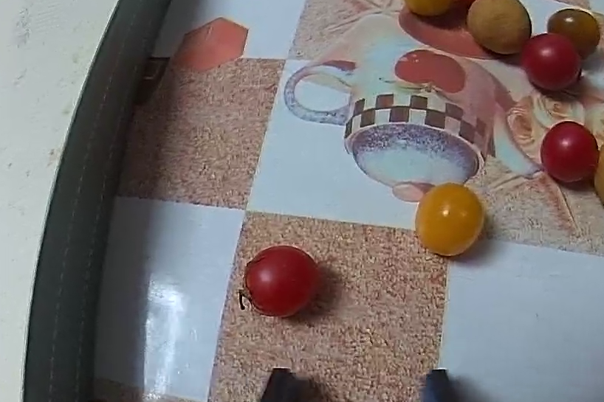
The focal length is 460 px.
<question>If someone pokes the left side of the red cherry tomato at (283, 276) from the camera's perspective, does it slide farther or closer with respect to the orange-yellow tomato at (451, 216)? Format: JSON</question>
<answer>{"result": "closer"}</answer>
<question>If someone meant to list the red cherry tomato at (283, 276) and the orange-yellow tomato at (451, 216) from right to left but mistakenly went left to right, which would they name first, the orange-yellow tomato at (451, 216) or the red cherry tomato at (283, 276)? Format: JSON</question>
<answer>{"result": "the red cherry tomato"}</answer>
